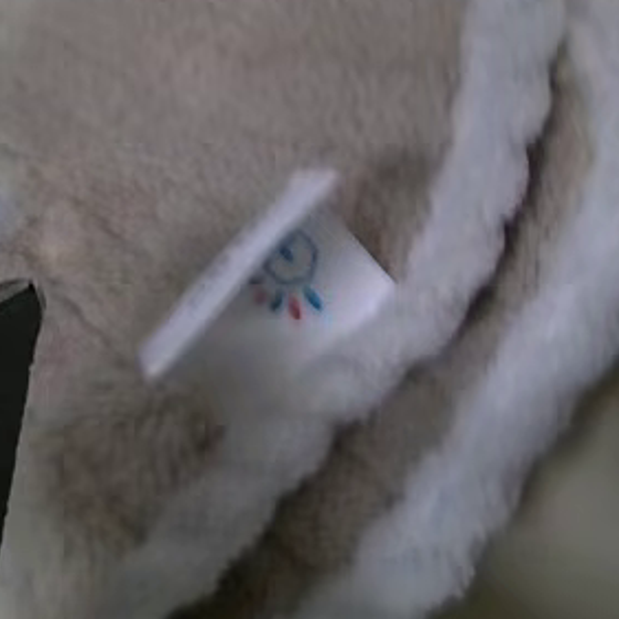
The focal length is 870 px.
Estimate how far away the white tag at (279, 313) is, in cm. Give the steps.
Real size ≈ 1.6 cm
Edges: (220, 256), (320, 352)
Size in pixels = √((320 - 220)² + (352 - 256)²) = 139 px
Depth = focal length · real size / size in pixels = 870 · 1.6 / 139 = 10.0 cm
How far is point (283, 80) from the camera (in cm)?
11.5
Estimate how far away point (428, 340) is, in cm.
9.2
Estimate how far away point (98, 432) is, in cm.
10.9
